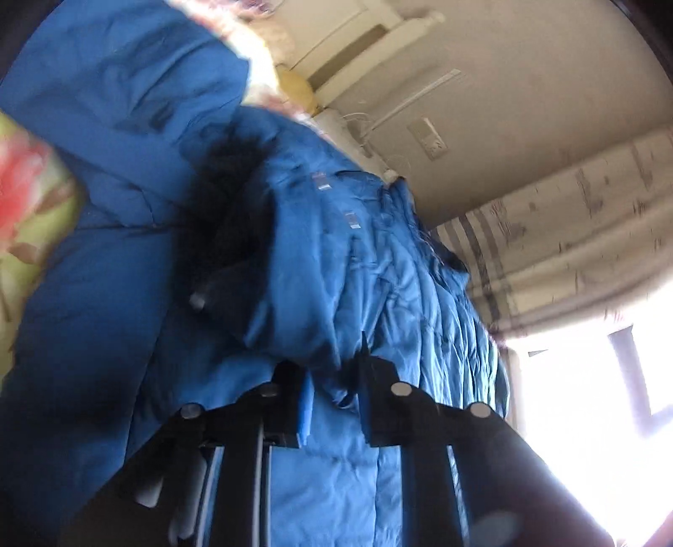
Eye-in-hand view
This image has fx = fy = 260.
For this image, is the surface at (189,274) less than 17 centimeters away from the camera? Return a boolean.
=> True
I'd like the distance from the camera to the surface at (497,330).
=> About 48.7 centimeters from the camera.
How do the surface at (284,263) and the surface at (435,168) compare, which is closer to the camera?
=> That's the surface at (284,263).
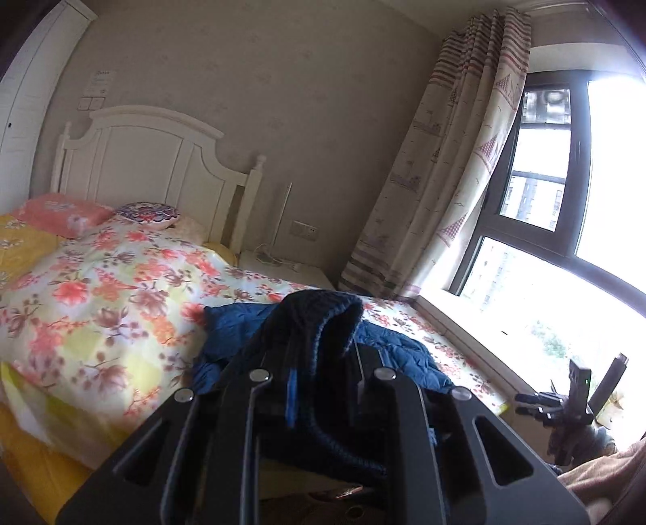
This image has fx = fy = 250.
For this image, is the surface at (353,108) less than 70 centimeters away from the camera? Return a boolean.
=> False
I'd like the distance from the camera to the surface at (534,268).
=> About 83.3 centimeters from the camera.
How do the surface at (177,354) and the surface at (497,287) compare, which is closer to the camera?
=> That's the surface at (177,354).
